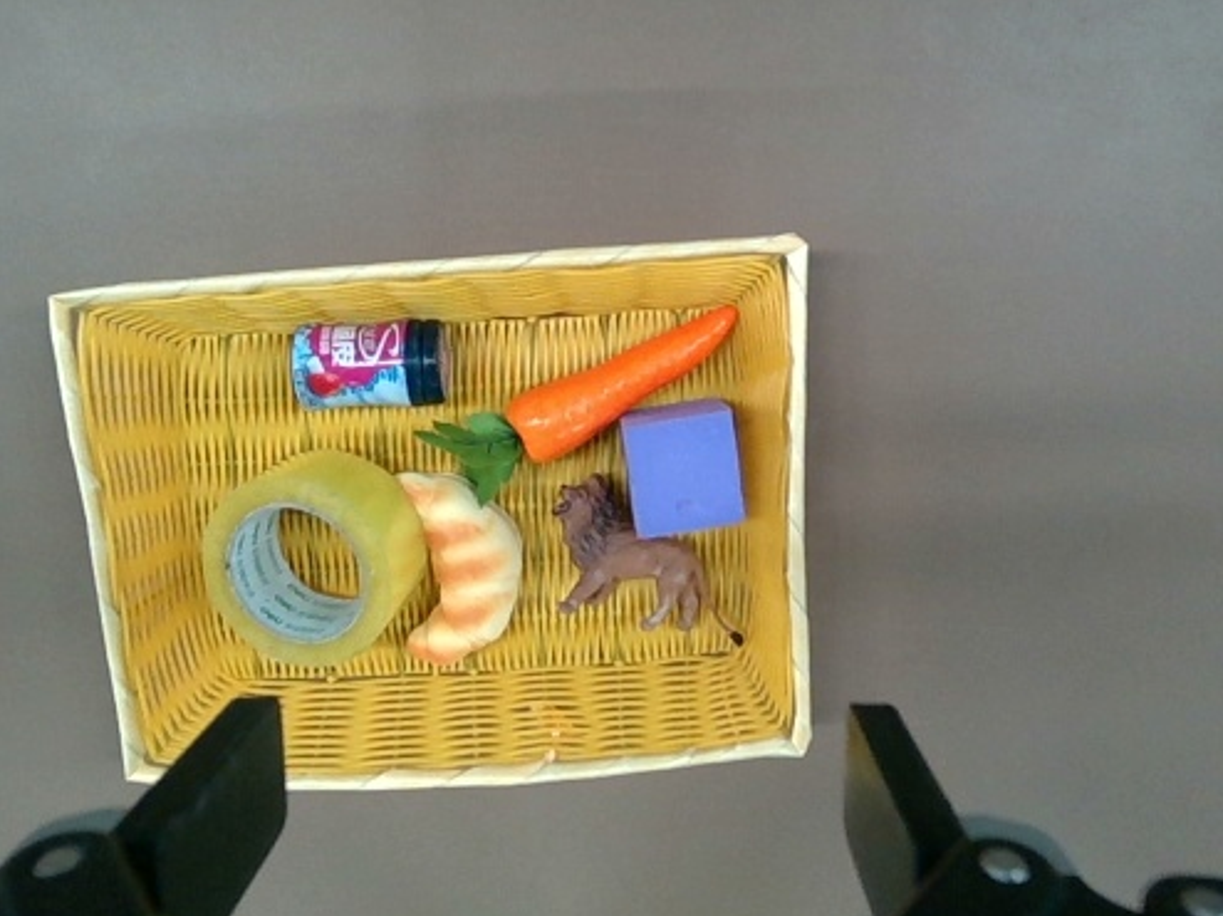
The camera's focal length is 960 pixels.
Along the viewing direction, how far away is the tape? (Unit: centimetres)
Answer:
53.5
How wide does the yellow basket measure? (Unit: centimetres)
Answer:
37.8
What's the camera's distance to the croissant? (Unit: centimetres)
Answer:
54.0
